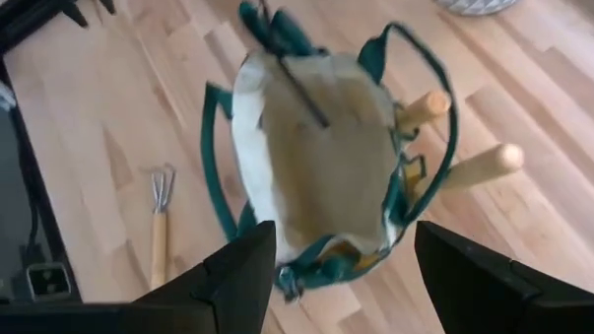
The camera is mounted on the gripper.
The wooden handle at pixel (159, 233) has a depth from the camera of 406 mm.
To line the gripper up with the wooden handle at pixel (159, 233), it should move 219 mm to the left and 153 mm down.
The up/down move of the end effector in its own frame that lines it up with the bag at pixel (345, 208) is 106 mm down.
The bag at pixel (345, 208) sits 259 mm from the gripper's fingertips.
